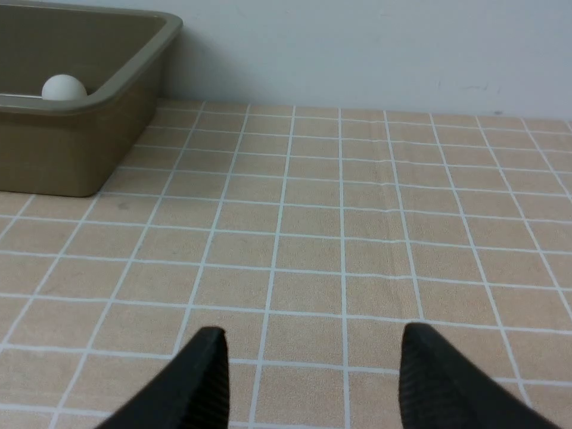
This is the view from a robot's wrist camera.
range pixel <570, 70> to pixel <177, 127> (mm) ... 399
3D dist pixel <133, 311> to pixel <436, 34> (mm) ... 395
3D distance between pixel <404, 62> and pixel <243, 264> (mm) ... 304
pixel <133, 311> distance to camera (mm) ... 330
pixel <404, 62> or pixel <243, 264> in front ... pixel <243, 264>
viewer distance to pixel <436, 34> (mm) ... 535
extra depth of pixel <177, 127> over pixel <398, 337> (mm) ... 212
